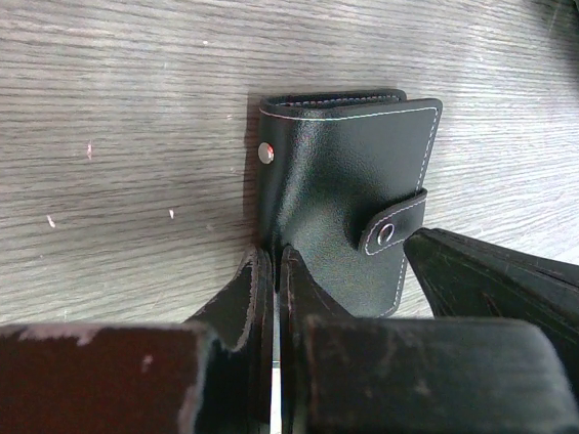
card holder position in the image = (348,188)
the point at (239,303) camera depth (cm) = 9.2
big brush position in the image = not in view
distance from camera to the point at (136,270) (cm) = 13.1
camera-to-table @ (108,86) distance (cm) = 10.5
